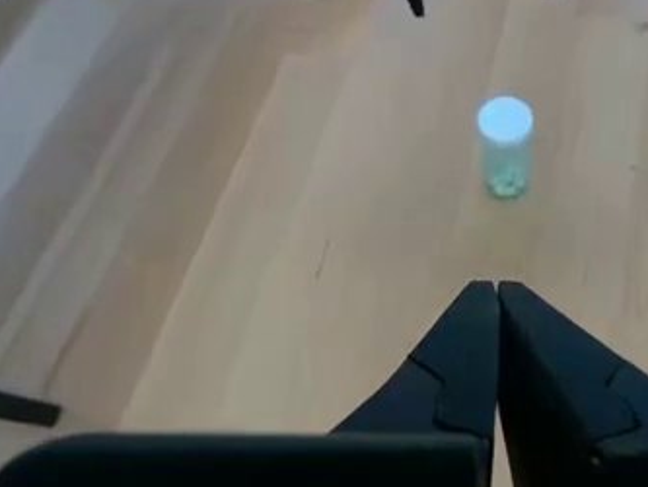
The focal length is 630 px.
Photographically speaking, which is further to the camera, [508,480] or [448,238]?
[448,238]

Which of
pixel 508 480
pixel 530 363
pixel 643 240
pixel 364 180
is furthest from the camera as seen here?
pixel 364 180

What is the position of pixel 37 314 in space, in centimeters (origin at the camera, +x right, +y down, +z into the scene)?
(-15.8, 3.9, 39.2)

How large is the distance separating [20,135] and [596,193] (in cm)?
37.8

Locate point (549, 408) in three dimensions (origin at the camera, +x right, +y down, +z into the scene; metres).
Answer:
(0.025, 0.019, 0.069)

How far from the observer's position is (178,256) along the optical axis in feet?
1.264

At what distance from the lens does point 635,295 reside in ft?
0.983

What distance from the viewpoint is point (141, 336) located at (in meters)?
0.368

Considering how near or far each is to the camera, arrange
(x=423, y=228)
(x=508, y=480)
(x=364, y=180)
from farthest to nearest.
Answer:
(x=364, y=180) → (x=423, y=228) → (x=508, y=480)

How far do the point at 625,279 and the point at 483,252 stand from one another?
7.5cm

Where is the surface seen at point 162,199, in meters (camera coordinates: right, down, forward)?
(-0.096, -0.027, 0.406)

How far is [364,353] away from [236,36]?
9.91 inches

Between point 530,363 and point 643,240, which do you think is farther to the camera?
point 643,240

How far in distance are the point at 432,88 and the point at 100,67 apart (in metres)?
0.241

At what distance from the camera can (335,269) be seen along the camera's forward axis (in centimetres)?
35.3

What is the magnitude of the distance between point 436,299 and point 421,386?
26.6 cm

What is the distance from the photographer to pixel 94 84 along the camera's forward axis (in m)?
0.466

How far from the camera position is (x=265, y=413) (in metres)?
0.330

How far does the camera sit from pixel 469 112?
374 mm

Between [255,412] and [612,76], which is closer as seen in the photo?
[255,412]

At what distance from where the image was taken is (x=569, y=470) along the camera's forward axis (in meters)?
0.063

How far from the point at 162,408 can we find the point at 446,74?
9.94 inches

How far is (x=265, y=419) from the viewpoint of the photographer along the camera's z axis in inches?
12.92
